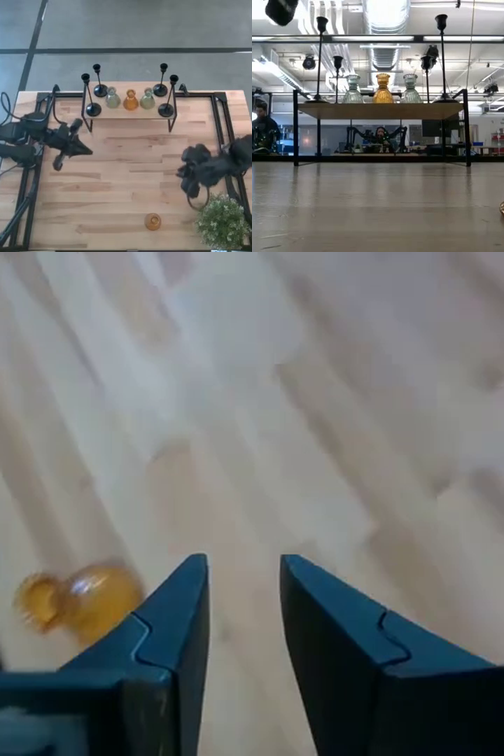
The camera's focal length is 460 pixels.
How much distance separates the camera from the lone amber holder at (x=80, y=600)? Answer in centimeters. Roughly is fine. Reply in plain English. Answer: The distance between the lens and the lone amber holder at (x=80, y=600) is 31 cm.
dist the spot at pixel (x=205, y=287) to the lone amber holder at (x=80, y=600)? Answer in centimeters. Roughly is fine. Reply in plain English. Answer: A straight line from the spot at pixel (x=205, y=287) to the lone amber holder at (x=80, y=600) would be 29 cm long.
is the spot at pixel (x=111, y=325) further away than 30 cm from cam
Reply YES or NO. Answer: YES
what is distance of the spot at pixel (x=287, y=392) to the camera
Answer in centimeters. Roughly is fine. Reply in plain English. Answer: The spot at pixel (x=287, y=392) is at a depth of 37 cm.
